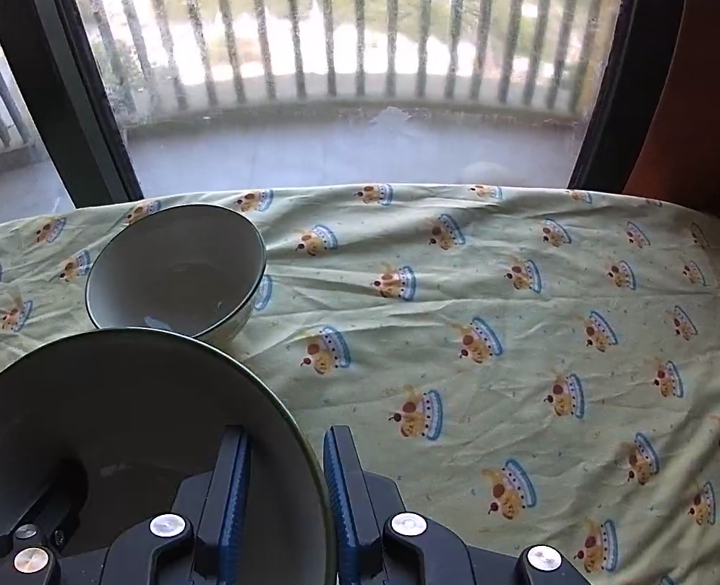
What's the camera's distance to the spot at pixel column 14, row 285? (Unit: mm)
approximately 347 mm
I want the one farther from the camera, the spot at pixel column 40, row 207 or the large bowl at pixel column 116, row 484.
the spot at pixel column 40, row 207
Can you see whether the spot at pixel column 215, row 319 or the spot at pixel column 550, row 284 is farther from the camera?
the spot at pixel column 550, row 284
